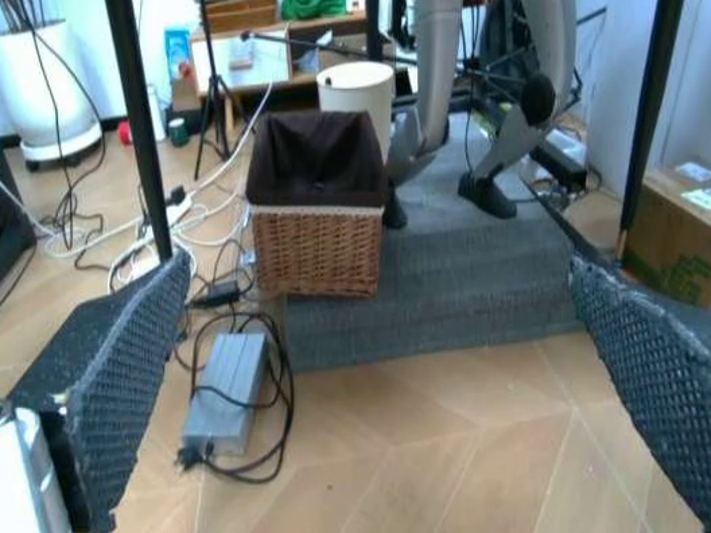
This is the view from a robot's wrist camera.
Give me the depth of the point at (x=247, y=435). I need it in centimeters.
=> about 94.6 cm
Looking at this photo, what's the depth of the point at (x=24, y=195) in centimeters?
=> about 194.2 cm
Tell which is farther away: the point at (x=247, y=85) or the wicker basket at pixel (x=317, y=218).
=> the point at (x=247, y=85)
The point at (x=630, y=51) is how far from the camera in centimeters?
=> about 148.0 cm
